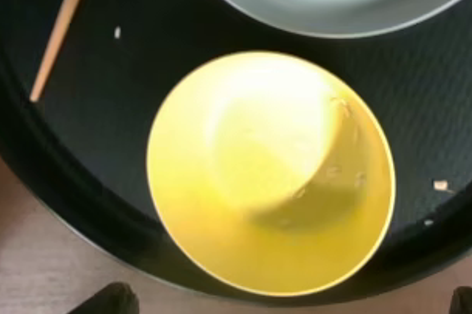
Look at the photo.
Taking x to grow rightward, would the offset dx = x_object - x_centre for the black tray near (449,76) be positive or negative? Answer: Positive.
Suppose the black tray near (449,76) and a cup placed at the exact middle of the image trade positions. Which way does the black tray near (449,76) travel, right or left? Answer: Left.
